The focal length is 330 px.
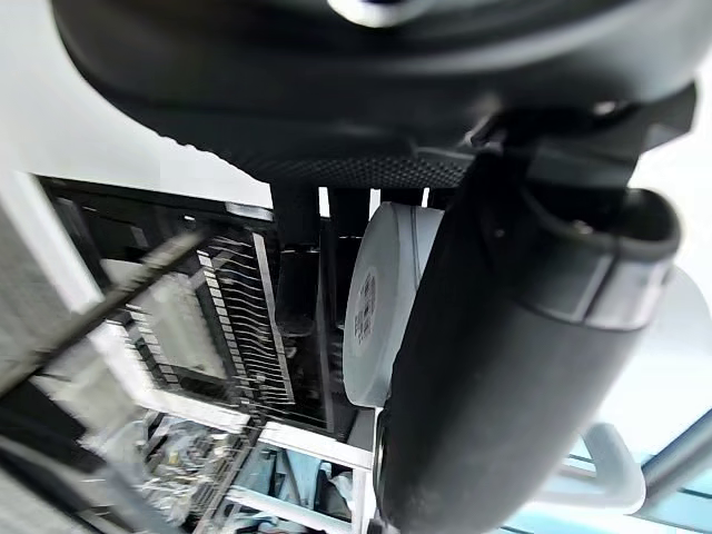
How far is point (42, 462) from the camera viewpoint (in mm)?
254

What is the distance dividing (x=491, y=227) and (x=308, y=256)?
10.5 cm

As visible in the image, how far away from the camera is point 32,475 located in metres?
0.27

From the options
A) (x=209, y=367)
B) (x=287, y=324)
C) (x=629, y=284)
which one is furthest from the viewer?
(x=209, y=367)

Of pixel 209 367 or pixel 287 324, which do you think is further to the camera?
pixel 209 367

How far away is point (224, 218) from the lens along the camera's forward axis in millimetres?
495

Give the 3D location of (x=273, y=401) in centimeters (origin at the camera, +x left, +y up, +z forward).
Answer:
(23.3, -27.8, 78.3)

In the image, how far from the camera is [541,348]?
45 mm

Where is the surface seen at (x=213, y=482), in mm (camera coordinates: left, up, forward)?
(298, -373, 622)

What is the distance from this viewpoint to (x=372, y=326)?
4.00 inches

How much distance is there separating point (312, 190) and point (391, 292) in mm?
53

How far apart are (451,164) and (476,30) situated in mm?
38

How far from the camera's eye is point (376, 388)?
96mm

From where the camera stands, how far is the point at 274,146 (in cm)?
6.1

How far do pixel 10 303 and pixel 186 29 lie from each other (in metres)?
0.94

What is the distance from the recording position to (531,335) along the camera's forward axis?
4.4 centimetres

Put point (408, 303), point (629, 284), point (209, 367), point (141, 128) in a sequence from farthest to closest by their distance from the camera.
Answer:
point (209, 367) → point (141, 128) → point (408, 303) → point (629, 284)

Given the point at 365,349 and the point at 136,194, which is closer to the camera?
the point at 365,349

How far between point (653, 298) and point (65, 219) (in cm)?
81.6

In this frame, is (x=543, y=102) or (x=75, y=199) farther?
(x=75, y=199)

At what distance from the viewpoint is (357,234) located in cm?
15.1

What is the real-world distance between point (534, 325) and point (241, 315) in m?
0.65

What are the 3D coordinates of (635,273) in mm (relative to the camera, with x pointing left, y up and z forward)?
(-32, 1, 40)
